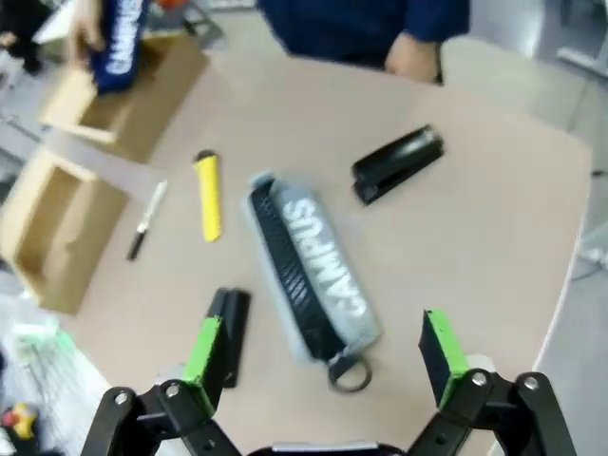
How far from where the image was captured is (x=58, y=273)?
1.513 feet

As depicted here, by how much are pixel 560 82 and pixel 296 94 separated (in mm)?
1440

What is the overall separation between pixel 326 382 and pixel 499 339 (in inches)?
7.71

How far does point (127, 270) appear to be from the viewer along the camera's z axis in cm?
50.5

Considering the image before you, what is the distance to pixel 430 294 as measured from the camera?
0.357m

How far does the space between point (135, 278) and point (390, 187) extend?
0.398 meters

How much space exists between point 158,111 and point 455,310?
21.92 inches

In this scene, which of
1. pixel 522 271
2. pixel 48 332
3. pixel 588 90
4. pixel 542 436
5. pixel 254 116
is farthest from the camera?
pixel 588 90

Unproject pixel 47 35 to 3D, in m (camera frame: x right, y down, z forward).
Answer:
(-1.547, -1.203, 1.405)

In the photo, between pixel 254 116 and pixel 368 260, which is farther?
pixel 254 116

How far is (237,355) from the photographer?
39.5 centimetres

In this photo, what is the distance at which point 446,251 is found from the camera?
36.5 cm

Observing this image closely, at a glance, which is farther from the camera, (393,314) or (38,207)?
(38,207)

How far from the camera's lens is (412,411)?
324 mm

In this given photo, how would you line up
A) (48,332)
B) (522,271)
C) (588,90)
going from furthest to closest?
(588,90) → (48,332) → (522,271)

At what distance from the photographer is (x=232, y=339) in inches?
15.23

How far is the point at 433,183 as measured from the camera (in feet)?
1.287

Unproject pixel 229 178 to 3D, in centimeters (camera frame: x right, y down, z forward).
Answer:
(-10.9, -8.4, 49.2)

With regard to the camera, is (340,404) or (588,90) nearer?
(340,404)

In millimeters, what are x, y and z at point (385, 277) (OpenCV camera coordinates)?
(90, 47, 378)

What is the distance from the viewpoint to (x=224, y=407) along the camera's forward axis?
1.272 feet

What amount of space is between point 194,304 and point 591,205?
54.61 inches

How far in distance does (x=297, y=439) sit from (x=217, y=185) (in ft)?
1.170
